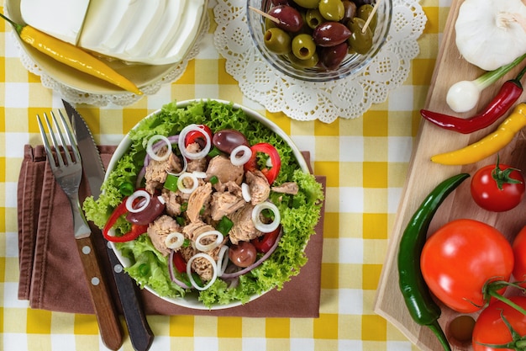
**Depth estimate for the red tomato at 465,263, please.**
About 66.8 cm.

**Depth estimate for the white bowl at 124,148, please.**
About 67.5 cm.

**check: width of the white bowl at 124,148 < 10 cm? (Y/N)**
N.

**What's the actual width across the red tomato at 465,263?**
Probably around 7.2 cm.

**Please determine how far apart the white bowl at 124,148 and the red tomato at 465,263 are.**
approx 28.8 cm

